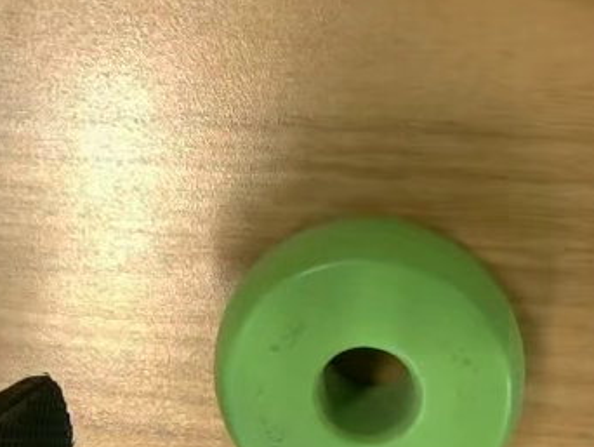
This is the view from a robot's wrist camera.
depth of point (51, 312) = 0.141 meters
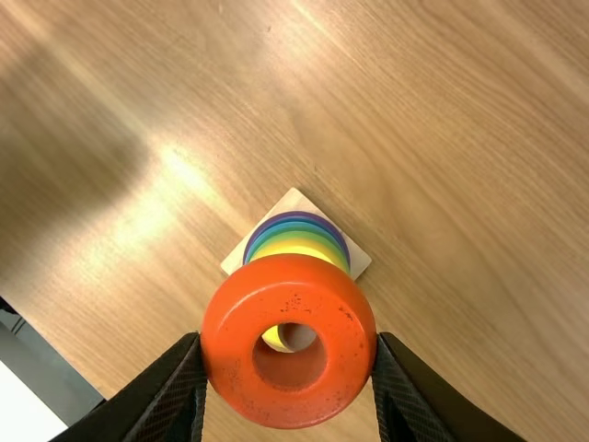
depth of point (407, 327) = 0.293 meters
